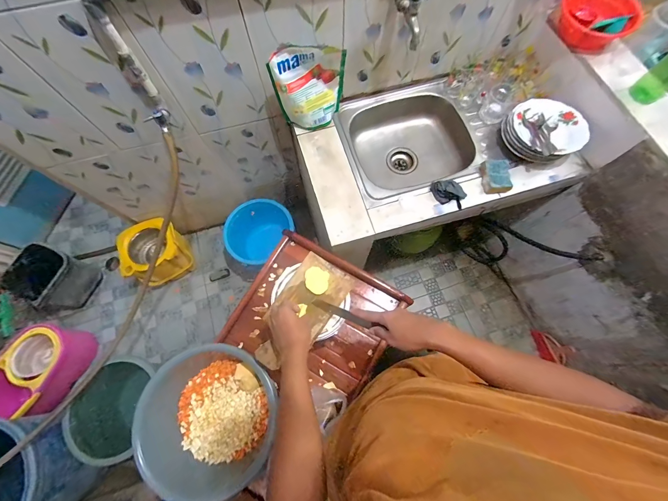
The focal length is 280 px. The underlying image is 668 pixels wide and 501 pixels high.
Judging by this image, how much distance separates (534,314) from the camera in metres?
1.329

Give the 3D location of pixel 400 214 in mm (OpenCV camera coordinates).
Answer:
(198, -106, 846)

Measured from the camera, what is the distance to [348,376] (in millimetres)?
778

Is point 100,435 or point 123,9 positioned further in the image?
point 100,435

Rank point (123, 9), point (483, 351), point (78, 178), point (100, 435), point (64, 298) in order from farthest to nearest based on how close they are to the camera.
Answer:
1. point (64, 298)
2. point (100, 435)
3. point (78, 178)
4. point (123, 9)
5. point (483, 351)

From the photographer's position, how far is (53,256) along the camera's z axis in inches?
52.12

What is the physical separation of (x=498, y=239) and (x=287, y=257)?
1.008m

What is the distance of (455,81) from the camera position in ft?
3.040

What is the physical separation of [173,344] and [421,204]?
4.234 feet

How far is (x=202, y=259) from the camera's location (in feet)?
5.024

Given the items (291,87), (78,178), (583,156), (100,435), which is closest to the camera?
(291,87)

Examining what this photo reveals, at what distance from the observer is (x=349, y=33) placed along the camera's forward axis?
2.479ft

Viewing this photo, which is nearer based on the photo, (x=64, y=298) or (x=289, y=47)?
(x=289, y=47)

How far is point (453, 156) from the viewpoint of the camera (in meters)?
1.004

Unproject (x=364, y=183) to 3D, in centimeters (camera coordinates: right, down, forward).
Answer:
(9.3, -20.4, 87.1)

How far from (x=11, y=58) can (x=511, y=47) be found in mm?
1325

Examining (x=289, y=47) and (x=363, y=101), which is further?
(x=363, y=101)

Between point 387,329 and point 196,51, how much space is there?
0.785m

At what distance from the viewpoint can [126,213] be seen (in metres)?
1.257

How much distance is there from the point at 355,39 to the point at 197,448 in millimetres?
1121

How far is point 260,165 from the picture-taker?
3.852ft

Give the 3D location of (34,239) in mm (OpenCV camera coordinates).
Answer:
(-1478, -54, 1401)

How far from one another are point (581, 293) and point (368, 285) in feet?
2.653
